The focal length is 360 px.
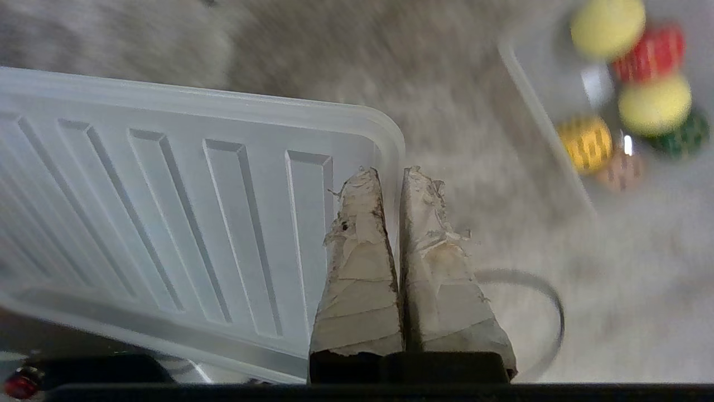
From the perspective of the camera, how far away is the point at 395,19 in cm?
40.2

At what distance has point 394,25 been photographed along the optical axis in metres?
0.405

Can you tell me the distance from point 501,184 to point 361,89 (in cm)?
22.9

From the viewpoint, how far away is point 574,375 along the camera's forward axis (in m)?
0.659

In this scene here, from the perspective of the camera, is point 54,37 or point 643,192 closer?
point 54,37

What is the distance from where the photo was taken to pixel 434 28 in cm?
40.5

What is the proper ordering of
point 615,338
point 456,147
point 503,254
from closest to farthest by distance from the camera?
1. point 456,147
2. point 503,254
3. point 615,338

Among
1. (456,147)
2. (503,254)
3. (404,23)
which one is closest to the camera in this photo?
(404,23)

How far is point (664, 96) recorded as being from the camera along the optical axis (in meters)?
0.385

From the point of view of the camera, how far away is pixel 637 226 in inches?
20.28

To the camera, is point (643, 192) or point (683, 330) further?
point (683, 330)

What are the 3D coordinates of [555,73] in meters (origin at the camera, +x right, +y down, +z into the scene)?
(0.235, -0.154, 0.424)

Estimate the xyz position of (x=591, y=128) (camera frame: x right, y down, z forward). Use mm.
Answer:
(269, -86, 410)

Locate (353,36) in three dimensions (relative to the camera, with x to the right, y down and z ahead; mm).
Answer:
(-6, -191, 410)

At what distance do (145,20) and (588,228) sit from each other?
2.102 ft

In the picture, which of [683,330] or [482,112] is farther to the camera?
[683,330]

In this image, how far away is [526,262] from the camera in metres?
0.546

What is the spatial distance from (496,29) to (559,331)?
50.3 centimetres

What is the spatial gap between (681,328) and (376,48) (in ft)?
2.268

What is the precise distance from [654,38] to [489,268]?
0.344 meters

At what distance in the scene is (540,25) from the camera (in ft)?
1.310

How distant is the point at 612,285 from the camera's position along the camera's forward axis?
22.17 inches

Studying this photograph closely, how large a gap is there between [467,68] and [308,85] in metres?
0.191
